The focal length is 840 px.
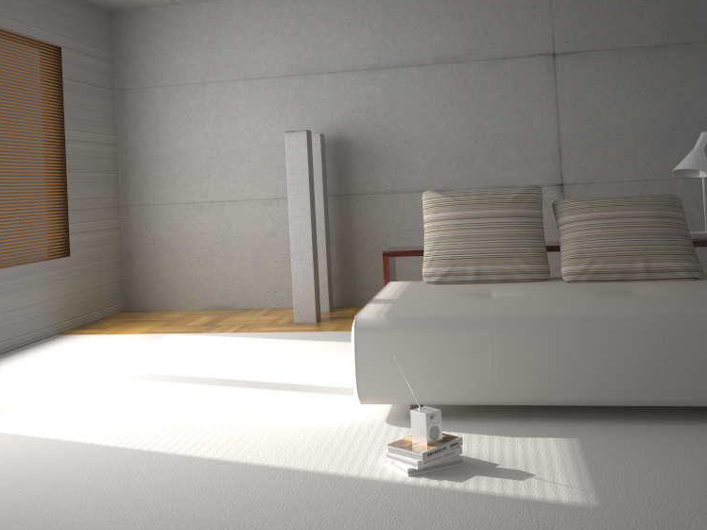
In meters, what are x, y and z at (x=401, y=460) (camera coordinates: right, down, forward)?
(0.19, 0.79, 3.53)

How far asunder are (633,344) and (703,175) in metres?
2.17

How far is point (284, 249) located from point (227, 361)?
102 inches

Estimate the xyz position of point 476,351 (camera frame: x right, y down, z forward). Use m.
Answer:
(0.59, 0.41, 4.13)

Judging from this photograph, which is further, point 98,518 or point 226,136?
point 226,136

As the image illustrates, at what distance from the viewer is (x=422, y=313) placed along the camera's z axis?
4.26m

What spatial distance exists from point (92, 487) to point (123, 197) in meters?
5.50

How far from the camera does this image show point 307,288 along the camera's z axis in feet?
24.2

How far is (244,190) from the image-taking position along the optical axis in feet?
27.4

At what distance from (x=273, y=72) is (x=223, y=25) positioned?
0.72m

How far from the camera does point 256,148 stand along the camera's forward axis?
829cm

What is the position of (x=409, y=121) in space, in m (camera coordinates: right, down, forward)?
(0.55, -1.39, 8.02)

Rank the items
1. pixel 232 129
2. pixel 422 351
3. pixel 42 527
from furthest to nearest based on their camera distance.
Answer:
1. pixel 232 129
2. pixel 422 351
3. pixel 42 527

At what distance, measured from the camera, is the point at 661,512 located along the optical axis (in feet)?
9.99

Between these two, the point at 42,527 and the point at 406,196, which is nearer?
the point at 42,527

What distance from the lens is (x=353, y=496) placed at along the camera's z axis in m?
3.29

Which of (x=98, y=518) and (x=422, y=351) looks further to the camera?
(x=422, y=351)

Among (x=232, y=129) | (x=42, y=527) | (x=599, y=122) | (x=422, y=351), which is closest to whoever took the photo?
(x=42, y=527)

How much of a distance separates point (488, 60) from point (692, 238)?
119 inches

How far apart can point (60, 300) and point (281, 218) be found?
225cm

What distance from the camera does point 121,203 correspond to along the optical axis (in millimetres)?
8588

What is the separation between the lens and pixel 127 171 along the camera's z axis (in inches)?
336

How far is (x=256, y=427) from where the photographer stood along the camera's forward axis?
4251 millimetres
